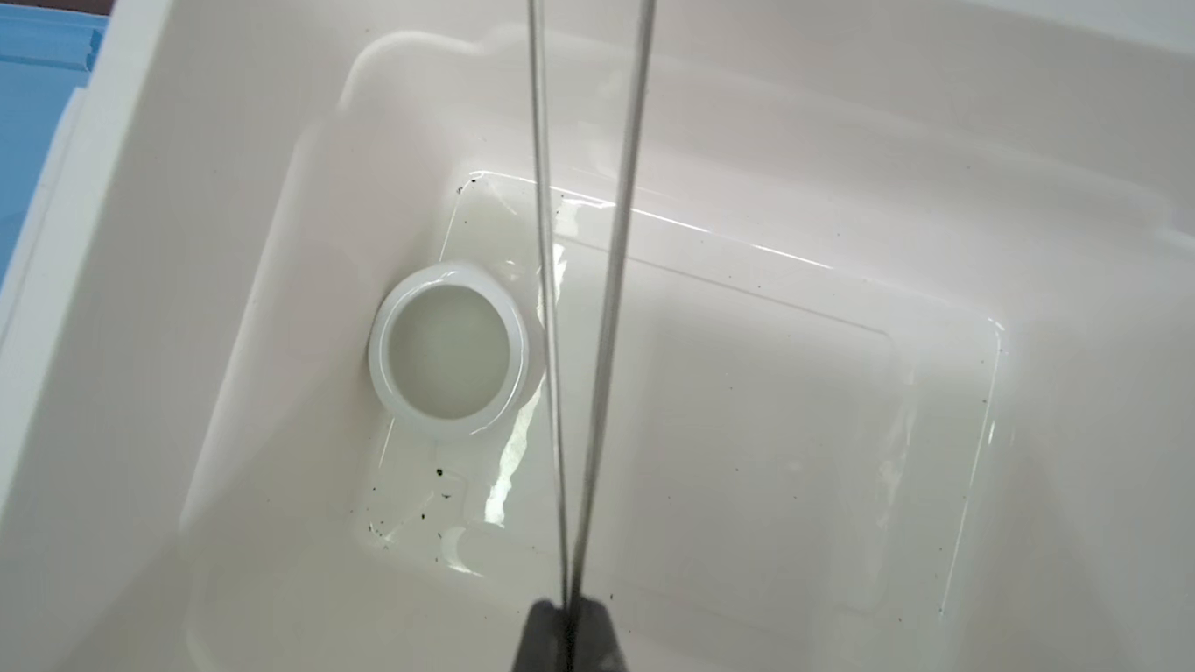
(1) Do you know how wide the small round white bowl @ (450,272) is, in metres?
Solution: 0.068 metres
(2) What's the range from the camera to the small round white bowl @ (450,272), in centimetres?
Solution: 25.2 centimetres
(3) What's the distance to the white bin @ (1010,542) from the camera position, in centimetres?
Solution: 24.9 centimetres
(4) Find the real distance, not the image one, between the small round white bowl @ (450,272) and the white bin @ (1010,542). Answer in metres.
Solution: 0.259 metres
